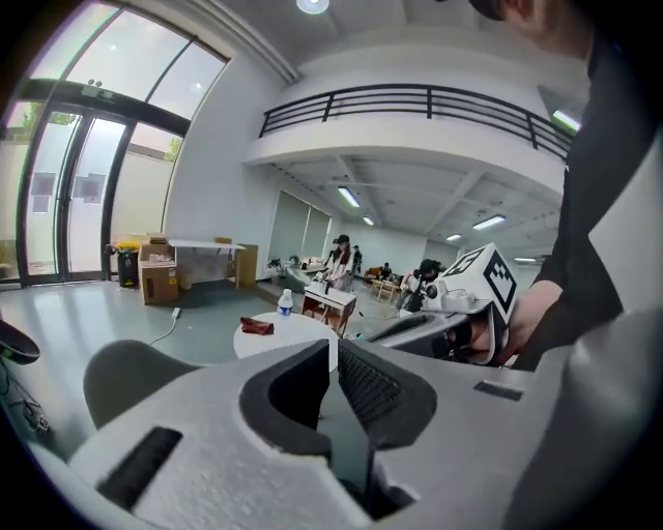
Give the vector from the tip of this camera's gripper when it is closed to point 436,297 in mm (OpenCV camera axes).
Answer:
(122, -13, 60)

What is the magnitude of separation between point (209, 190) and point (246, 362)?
3.230 m

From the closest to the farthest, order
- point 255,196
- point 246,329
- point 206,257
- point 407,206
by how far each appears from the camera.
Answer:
point 246,329 → point 206,257 → point 255,196 → point 407,206

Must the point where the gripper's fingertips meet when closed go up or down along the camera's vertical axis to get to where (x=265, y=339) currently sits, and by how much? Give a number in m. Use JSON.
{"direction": "down", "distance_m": 0.269}

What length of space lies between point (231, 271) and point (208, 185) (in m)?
1.654

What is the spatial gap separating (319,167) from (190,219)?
2576 mm

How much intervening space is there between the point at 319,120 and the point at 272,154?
3.155 feet

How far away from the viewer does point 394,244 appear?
4.966 metres

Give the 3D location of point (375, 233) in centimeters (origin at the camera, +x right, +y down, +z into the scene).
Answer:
(150.4, -106.9, 518.5)

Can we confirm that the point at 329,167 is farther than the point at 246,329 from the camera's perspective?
Yes

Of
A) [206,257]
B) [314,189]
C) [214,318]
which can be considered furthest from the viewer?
[314,189]

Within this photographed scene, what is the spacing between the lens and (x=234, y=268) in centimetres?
283.8

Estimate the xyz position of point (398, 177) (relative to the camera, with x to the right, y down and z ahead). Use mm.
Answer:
(1209, -1582, 2498)

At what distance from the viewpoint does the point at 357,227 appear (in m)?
5.443

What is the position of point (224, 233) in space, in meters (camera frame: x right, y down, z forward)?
(-2.071, -0.604, 2.655)

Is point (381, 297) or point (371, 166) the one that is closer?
point (371, 166)

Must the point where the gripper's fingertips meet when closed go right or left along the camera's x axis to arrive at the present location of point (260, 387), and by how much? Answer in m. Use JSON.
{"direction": "left", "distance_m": 0.040}

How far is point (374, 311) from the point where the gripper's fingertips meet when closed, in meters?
3.682

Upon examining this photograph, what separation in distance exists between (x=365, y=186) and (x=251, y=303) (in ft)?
10.884

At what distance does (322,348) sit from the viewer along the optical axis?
0.098 metres

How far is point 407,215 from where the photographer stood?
4471mm

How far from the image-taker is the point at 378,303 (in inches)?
157.91

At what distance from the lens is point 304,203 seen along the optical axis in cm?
452.8

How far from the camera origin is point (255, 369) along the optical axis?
7.0 cm

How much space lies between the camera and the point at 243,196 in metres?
2.792

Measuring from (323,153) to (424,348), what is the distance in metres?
2.458

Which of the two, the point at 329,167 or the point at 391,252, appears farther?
the point at 391,252
